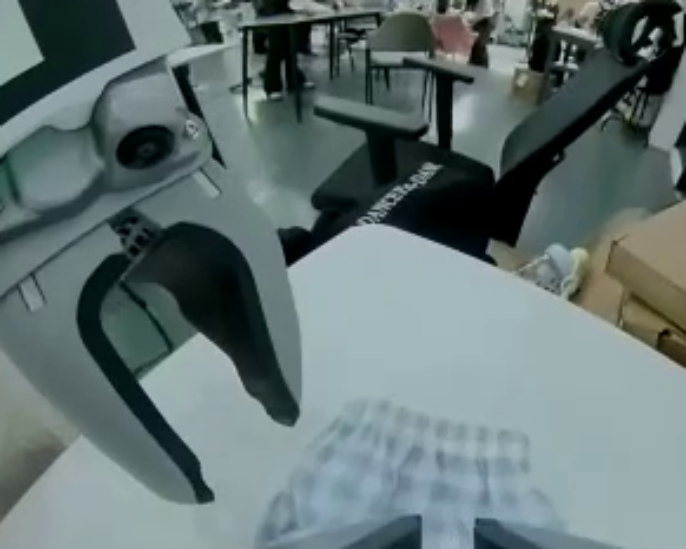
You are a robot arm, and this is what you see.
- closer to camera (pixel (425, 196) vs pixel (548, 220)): pixel (425, 196)
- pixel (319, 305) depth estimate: 0.34 m
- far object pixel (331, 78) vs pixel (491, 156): pixel (331, 78)
